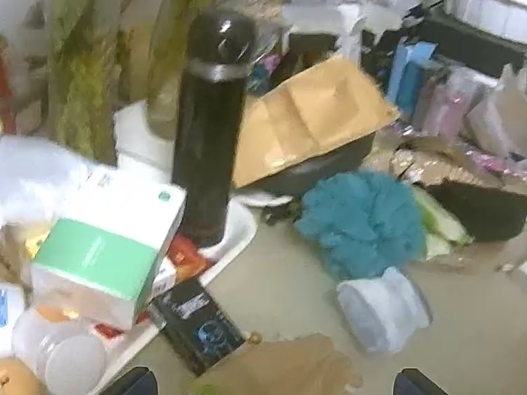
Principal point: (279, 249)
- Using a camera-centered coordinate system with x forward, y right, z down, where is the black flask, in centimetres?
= (39.5, -4.5, -17.8)
